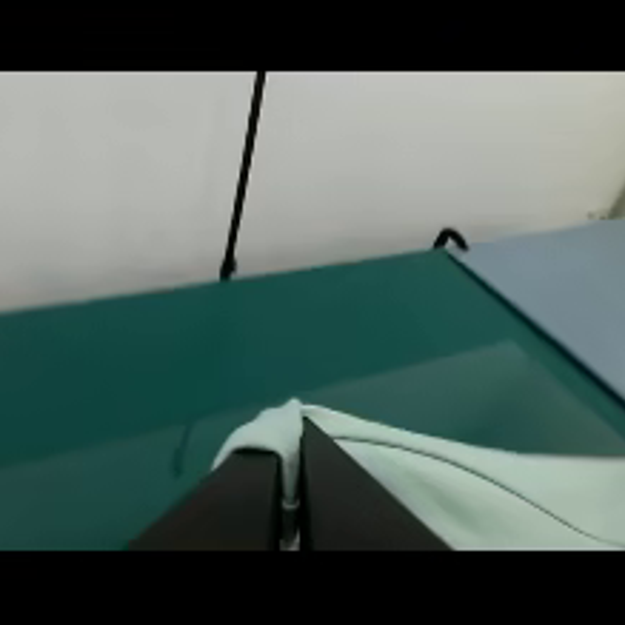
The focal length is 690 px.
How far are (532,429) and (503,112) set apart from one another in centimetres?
116.1

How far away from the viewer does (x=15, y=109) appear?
1.219 metres

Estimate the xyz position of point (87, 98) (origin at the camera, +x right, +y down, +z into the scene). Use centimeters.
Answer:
(-42.1, -40.0, 127.2)

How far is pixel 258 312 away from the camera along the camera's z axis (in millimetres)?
1180

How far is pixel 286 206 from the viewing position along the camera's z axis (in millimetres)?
1729

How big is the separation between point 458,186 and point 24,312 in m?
1.399

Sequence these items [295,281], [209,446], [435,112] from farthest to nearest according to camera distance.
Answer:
[435,112], [295,281], [209,446]

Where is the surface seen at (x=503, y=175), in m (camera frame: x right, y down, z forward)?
(0.592, -0.425, 2.153)

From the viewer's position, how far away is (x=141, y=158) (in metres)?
1.411

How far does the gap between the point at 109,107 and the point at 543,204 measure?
1600 mm

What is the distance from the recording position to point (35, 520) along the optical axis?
745mm

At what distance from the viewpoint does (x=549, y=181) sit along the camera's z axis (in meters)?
2.320

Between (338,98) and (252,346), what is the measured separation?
76.0cm

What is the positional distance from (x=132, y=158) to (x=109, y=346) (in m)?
0.534

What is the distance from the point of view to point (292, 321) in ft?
3.879

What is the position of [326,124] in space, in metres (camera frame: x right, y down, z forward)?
(0.033, -0.446, 1.629)

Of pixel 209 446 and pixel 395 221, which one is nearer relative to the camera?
pixel 209 446

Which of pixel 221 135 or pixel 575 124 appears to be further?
pixel 575 124

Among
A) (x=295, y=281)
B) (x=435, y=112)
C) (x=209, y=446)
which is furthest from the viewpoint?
(x=435, y=112)

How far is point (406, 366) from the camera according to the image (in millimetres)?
1149

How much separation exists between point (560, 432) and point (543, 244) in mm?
703

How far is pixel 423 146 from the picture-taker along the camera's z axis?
6.117 ft
